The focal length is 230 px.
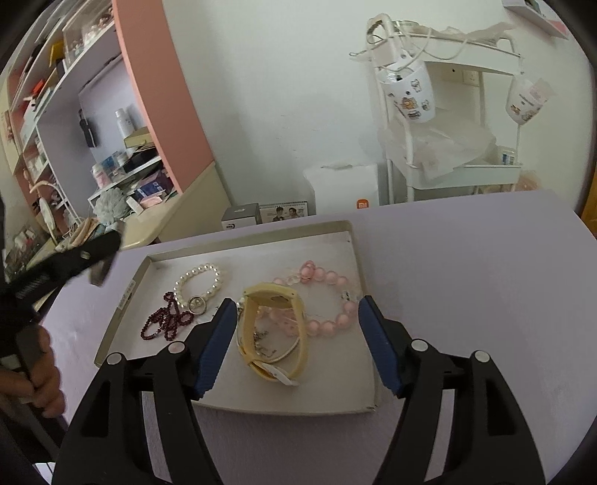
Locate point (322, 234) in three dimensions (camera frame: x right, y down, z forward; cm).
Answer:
(2.8, -0.9, 26.0)

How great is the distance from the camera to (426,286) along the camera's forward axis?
0.189 meters

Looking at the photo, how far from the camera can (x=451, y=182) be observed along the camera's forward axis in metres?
0.439

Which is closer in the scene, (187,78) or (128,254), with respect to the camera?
(128,254)

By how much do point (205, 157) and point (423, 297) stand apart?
0.747 m

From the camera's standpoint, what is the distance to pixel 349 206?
2.408 ft

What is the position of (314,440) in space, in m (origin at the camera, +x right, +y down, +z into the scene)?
(0.012, 0.138, 0.117)

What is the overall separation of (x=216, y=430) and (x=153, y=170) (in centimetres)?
71.9

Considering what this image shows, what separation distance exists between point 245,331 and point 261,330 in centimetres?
2.9

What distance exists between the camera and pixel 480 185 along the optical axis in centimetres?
45.8

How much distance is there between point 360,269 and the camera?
0.205 metres

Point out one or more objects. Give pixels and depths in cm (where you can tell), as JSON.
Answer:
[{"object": "tray", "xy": [254, 239], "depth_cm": 27.6}, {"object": "lilac table", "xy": [466, 280], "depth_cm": 17.9}, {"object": "yellow watch-like band", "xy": [302, 336]}, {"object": "pink bead bracelet", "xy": [332, 280]}, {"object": "thin silver bangle", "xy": [288, 351]}]

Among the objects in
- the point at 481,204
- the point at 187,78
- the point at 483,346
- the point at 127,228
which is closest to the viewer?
the point at 483,346

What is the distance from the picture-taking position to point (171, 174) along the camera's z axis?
1.738 feet

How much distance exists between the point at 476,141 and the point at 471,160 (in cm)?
4.9

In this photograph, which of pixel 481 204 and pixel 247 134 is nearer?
pixel 481 204

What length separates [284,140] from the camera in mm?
708

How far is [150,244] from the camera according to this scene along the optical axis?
44.5 centimetres
